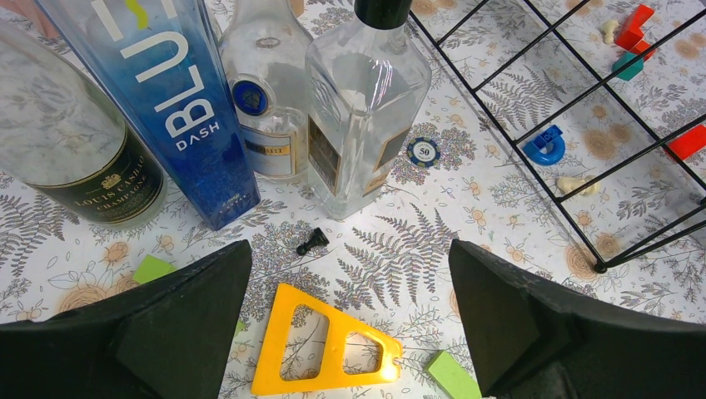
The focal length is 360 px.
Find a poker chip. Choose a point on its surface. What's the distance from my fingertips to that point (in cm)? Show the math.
Where the fingertips would meet: at (349, 248), depth ~ 14.9 cm
Poker chip: at (423, 151), depth ~ 42.6 cm
Ahead = object depth - fingertip depth = 42.6 - 14.9 = 27.7 cm
Right of the fingertips ~ 8.4 cm
Down from the fingertips ~ -8.0 cm
Total distance = sqrt(ahead**2 + right**2 + down**2) = sqrt(27.7**2 + 8.4**2 + (-8.0)**2) = 30.0 cm
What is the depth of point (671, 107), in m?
0.508
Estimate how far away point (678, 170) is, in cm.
46.4
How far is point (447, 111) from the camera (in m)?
0.457
